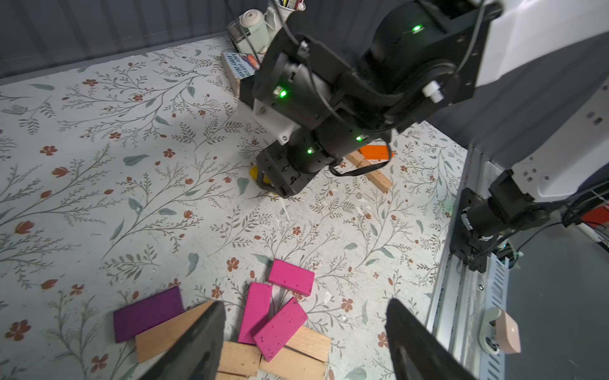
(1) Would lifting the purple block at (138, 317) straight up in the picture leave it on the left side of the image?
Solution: yes
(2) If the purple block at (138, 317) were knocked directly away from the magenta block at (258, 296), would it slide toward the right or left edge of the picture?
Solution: left
